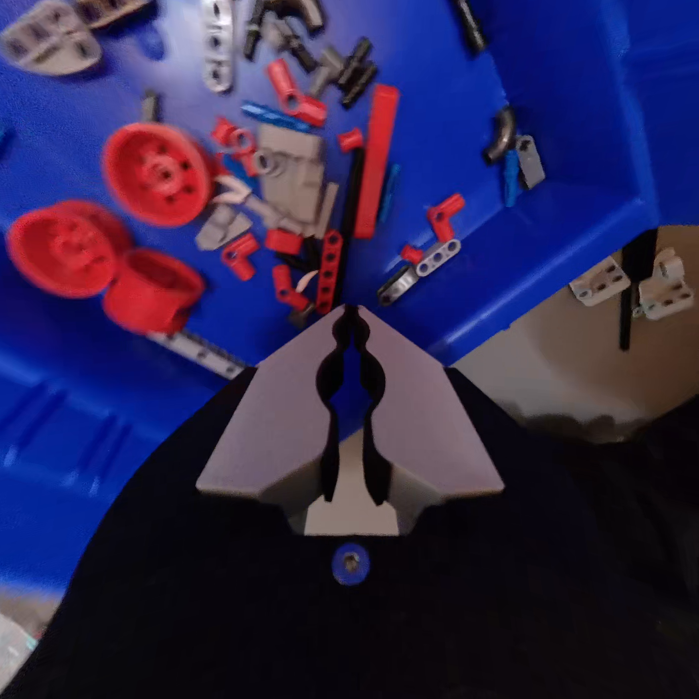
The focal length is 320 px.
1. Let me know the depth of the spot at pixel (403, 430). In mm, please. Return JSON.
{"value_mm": 77}
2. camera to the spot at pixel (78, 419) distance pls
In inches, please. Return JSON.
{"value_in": 4.4}
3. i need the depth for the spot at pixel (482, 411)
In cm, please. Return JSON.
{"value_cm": 8.2}
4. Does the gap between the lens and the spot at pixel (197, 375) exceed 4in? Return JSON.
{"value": true}
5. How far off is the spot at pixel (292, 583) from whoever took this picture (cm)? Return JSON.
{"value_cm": 4.9}
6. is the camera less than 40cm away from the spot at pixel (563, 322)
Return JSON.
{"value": true}
